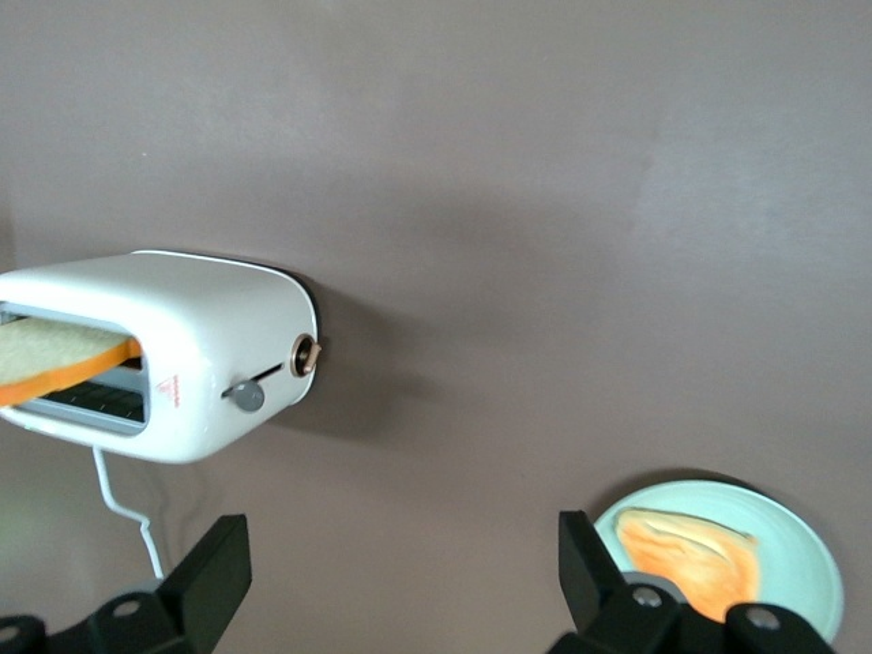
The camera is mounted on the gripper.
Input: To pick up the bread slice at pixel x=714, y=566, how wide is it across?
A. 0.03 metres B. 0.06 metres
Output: B
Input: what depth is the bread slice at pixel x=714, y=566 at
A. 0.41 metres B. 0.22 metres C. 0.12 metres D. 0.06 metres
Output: A
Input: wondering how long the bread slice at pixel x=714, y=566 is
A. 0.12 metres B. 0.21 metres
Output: A
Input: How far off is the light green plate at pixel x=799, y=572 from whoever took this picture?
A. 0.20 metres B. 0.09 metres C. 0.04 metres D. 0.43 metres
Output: D
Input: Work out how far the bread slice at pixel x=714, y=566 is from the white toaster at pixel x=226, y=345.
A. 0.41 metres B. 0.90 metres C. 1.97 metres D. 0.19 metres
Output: A
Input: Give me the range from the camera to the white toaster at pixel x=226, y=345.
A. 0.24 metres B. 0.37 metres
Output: B
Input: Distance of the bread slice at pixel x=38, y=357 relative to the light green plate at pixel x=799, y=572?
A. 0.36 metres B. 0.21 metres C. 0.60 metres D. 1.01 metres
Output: C
